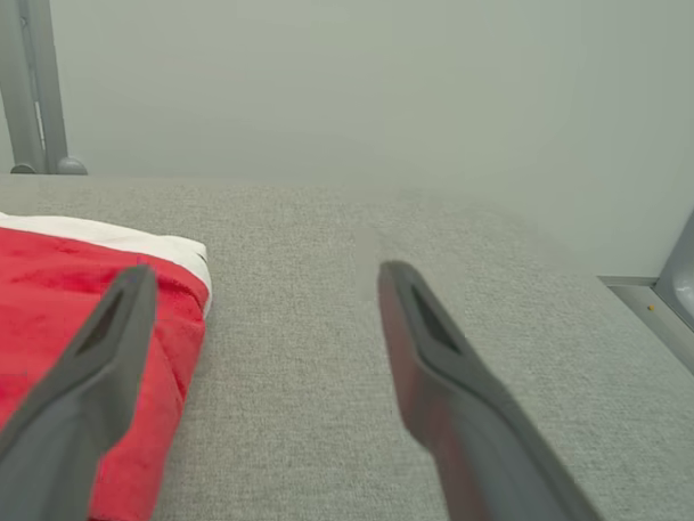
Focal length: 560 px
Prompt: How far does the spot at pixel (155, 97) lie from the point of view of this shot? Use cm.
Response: About 69.8 cm

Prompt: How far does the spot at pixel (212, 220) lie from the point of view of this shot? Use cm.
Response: About 38.9 cm

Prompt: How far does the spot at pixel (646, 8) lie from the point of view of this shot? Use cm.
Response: About 74.7 cm

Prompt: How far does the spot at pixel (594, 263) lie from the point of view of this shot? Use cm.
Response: About 96.6 cm

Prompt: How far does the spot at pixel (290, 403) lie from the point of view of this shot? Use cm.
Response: About 26.2 cm

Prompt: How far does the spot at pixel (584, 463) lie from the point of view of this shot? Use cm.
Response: About 27.3 cm

